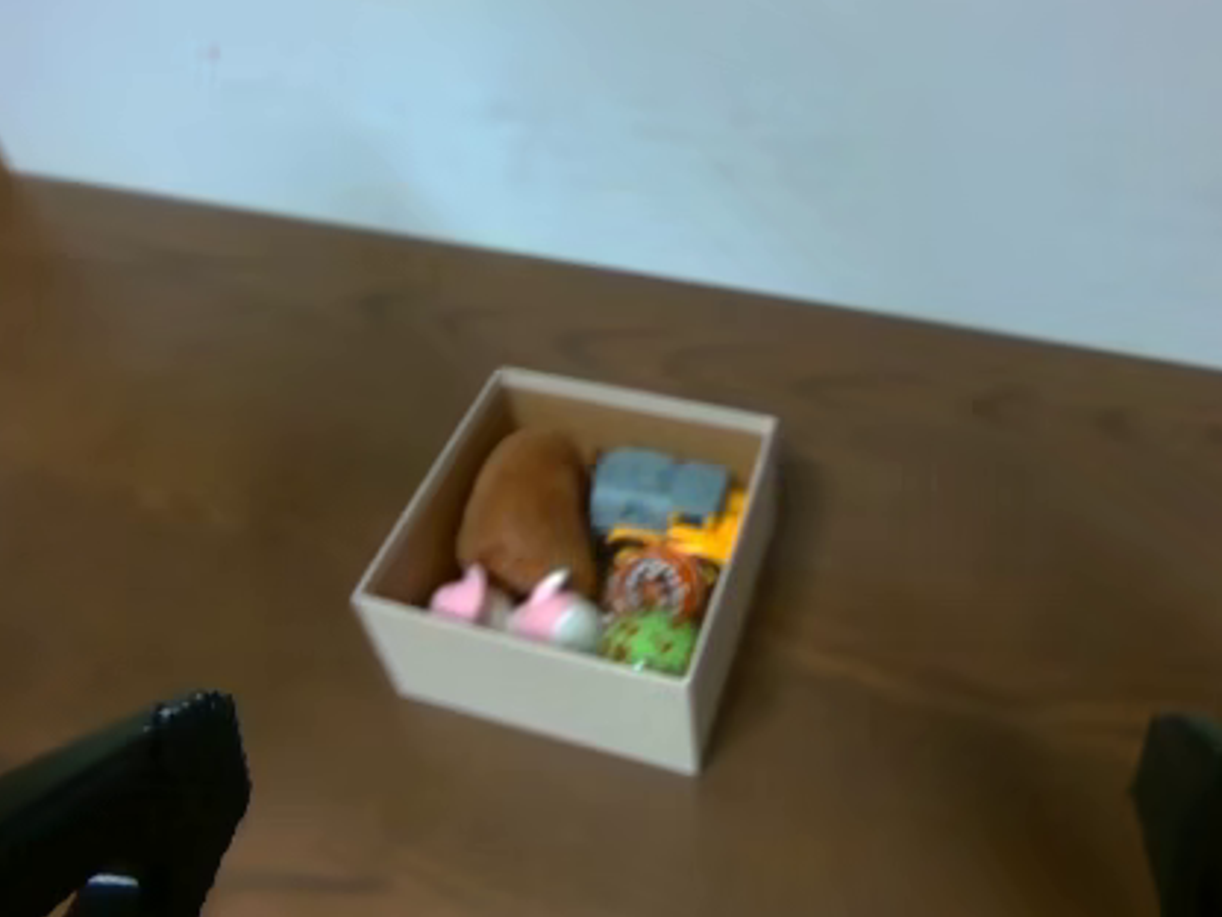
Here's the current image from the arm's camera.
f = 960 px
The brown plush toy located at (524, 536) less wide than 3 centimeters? no
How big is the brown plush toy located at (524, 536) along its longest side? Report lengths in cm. 10 centimeters
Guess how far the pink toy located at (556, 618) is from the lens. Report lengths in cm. 54 centimeters
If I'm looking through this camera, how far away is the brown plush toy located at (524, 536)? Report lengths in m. 0.56 meters
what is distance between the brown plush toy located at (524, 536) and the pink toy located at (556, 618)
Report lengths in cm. 5 centimeters
